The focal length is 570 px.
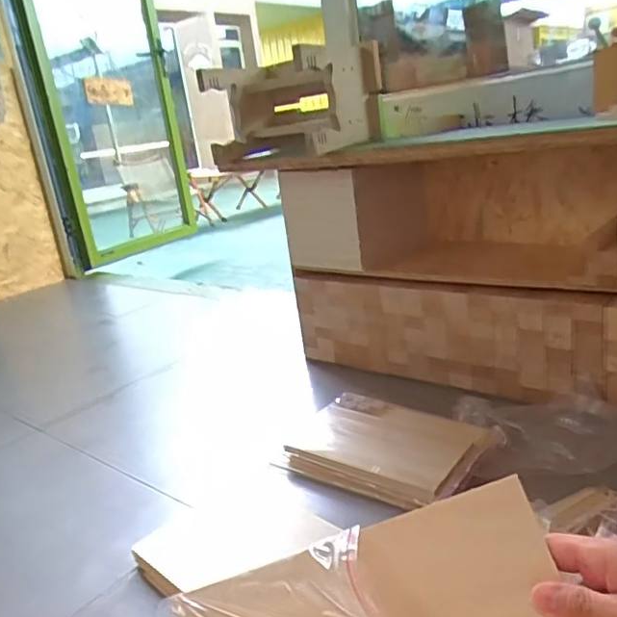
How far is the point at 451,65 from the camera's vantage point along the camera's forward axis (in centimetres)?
149.3

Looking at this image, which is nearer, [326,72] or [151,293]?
[326,72]

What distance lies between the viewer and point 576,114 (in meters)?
1.162

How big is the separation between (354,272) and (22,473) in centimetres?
81.4

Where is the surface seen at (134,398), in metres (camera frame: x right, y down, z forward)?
(-0.453, 0.235, 1.488)

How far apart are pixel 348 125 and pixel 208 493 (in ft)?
2.502

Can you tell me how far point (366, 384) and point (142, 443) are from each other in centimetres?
52.6

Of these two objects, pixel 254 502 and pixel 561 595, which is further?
pixel 254 502

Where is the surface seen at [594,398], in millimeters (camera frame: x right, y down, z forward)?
(519, 162, 1037)

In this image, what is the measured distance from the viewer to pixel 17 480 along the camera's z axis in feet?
3.694

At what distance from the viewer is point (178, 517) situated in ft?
3.157

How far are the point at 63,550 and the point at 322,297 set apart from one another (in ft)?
2.499

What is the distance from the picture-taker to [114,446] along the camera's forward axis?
1.203 m

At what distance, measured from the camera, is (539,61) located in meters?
1.199

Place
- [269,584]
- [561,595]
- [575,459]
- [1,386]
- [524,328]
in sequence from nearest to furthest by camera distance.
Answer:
1. [561,595]
2. [269,584]
3. [575,459]
4. [524,328]
5. [1,386]

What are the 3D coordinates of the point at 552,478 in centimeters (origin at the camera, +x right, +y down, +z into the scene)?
(38.1, 26.5, 89.1)

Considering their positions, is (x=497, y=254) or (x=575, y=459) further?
(x=497, y=254)

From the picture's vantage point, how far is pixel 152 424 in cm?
128.7

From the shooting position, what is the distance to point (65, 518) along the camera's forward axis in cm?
100.8

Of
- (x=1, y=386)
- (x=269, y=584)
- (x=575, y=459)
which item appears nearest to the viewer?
(x=269, y=584)

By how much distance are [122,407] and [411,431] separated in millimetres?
773

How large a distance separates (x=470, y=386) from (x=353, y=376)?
0.960 ft

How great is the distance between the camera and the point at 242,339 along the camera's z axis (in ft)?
5.465
